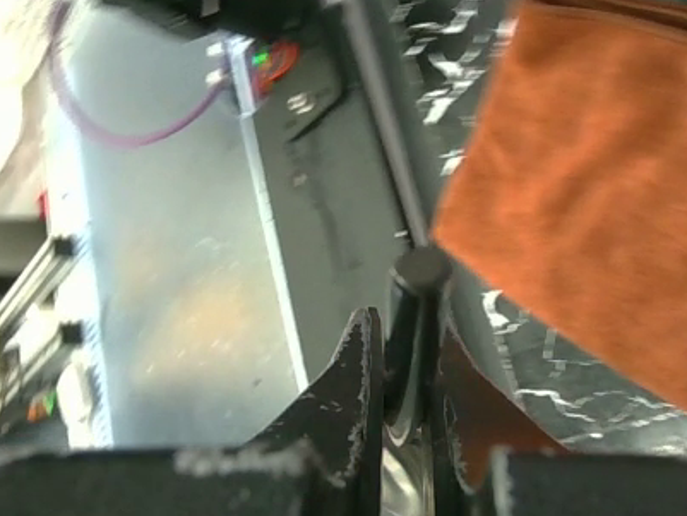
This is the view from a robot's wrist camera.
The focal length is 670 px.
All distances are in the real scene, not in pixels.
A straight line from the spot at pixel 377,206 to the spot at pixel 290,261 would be 95 millimeters long.
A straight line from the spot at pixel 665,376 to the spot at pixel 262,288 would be 324 millimeters long.
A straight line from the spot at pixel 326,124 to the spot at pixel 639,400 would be 274 millimeters long.
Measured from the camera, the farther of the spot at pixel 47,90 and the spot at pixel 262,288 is the spot at pixel 47,90.
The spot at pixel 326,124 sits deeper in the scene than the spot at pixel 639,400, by 174 millimeters.
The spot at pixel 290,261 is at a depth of 488 millimeters.
